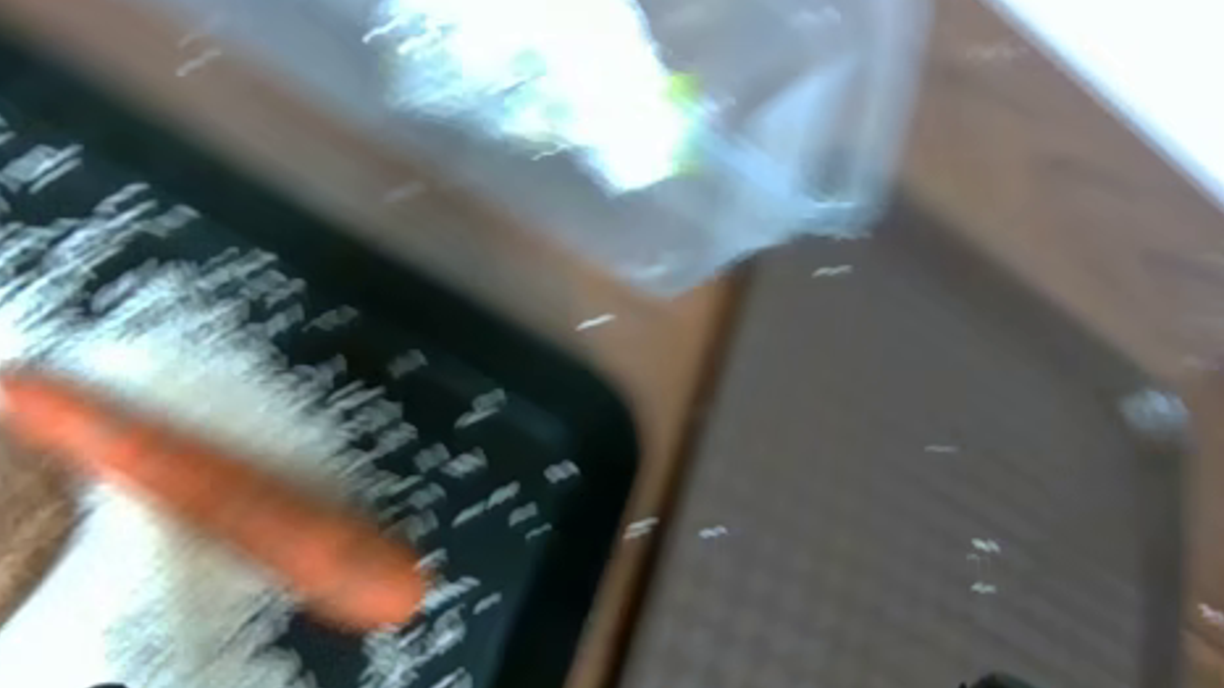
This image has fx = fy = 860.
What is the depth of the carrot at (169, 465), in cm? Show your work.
Physical span ≈ 13.0 cm
Endpoints: (12, 371), (413, 611)
Apparent span = √((413 - 12)² + (611 - 371)²) = 467 px
Distance = focal length × physical span / apparent span = 860 × 13.0 / 467 = 23.9 cm
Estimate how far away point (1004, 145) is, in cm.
49.6
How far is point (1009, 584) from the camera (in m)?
0.40
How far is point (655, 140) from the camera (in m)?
0.27
